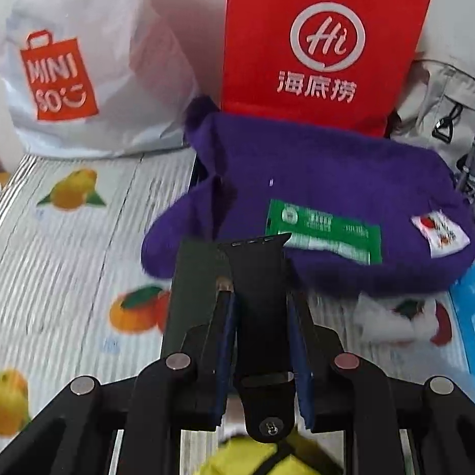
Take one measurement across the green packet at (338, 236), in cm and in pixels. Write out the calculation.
Physical span ≈ 12.3 cm
Endpoints: (267, 219), (381, 247)
Apparent span = sqrt((381 - 267)^2 + (247 - 219)^2) = 117 px
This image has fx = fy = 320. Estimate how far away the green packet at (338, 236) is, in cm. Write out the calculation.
Depth = focal length * physical span / apparent span = 320 * 12.3 / 117 = 33.6 cm
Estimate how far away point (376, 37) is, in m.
0.297
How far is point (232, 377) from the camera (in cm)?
10.9
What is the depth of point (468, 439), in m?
0.045
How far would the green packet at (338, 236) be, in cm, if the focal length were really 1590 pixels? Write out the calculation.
Depth = focal length * physical span / apparent span = 1590 * 12.3 / 117 = 167.2 cm
